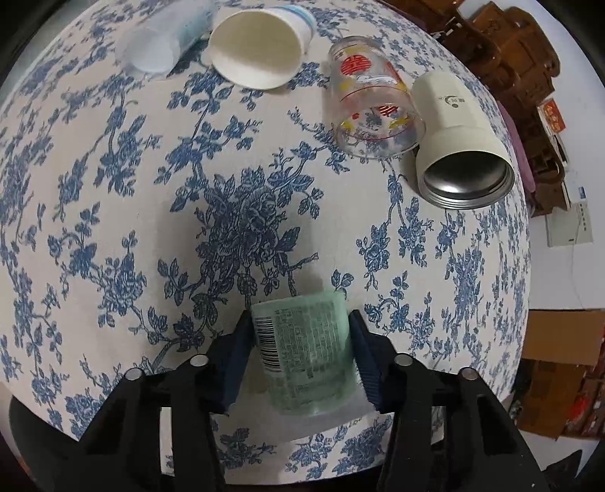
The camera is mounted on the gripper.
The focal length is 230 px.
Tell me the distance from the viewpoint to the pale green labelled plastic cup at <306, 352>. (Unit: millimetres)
Around 92mm.
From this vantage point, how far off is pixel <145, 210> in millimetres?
It's roughly 116mm from the lens.
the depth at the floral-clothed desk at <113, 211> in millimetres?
I'd estimate 108mm.
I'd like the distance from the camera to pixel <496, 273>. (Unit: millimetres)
That's 241mm.
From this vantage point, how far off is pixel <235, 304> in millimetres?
Approximately 132mm.
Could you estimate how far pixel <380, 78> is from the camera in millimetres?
Looks like 113mm.
